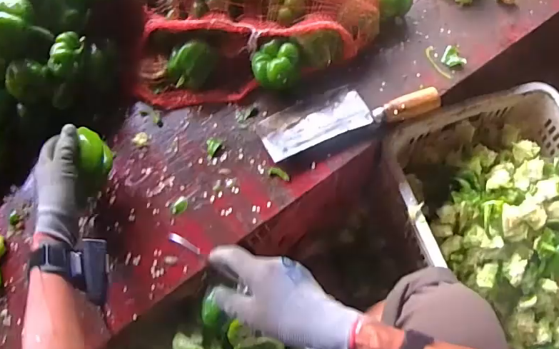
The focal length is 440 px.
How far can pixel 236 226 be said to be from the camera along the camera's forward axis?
57.4 cm

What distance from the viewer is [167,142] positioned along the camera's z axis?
2.083 feet

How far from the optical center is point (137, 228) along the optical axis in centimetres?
59.1

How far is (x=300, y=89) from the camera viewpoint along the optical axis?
629mm

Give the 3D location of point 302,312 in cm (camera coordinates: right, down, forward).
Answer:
(1.4, 12.2, 38.3)

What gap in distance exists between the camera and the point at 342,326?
373mm

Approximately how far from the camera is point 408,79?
624mm

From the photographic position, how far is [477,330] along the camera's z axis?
1.395 feet

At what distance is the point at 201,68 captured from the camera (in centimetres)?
62.1

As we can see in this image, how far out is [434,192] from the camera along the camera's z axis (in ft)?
2.310
